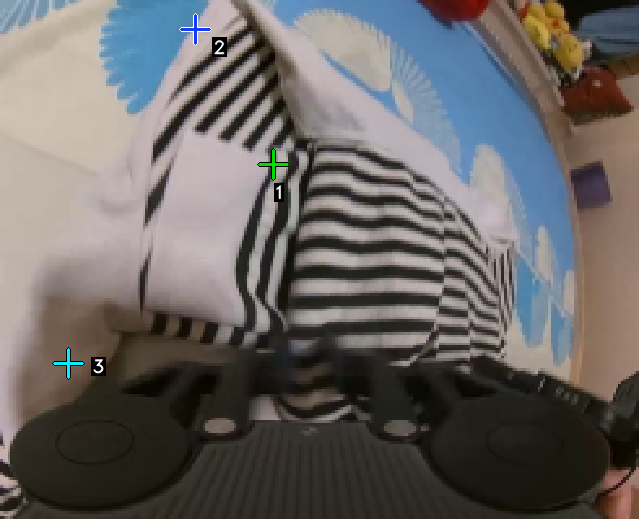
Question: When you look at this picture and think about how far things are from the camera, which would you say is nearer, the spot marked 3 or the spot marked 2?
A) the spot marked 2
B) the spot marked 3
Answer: B)

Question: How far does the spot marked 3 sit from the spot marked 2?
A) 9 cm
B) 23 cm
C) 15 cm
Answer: B)

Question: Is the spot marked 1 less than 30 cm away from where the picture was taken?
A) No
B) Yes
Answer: B)

